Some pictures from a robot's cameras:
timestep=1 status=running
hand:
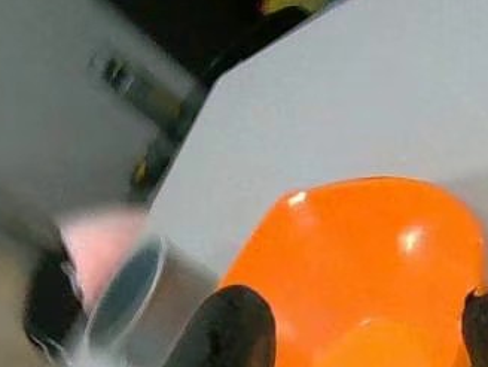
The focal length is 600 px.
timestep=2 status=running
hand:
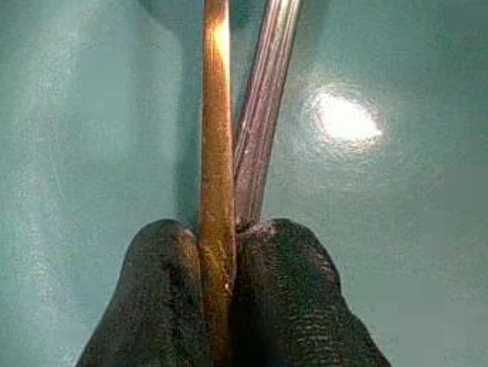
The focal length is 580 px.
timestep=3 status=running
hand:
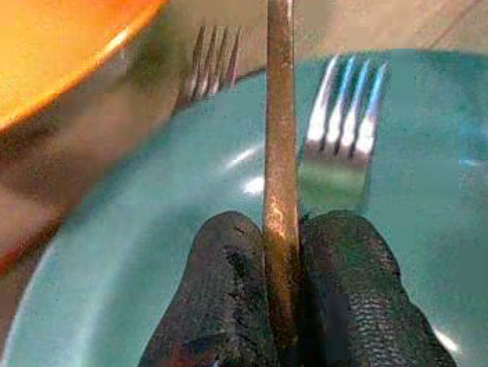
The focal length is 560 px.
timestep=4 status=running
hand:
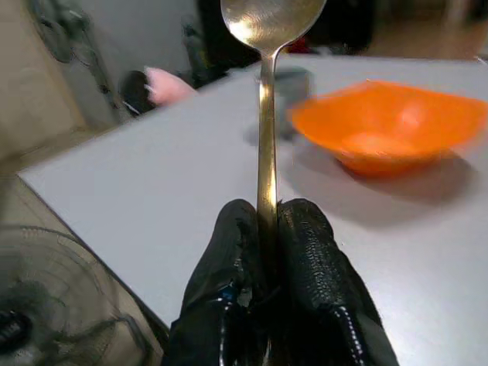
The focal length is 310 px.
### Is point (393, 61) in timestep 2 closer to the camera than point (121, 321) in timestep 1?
yes

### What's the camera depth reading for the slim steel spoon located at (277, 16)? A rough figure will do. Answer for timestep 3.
12 cm

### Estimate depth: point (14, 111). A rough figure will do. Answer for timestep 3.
14 cm

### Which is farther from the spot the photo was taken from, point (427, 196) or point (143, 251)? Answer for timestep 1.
point (143, 251)

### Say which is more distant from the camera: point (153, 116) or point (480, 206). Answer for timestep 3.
point (153, 116)

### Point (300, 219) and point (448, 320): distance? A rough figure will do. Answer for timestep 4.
19 cm

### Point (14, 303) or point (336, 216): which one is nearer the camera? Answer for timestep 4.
point (336, 216)

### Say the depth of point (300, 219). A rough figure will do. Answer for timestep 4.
8 cm

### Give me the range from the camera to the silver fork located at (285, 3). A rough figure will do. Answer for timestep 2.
11 cm

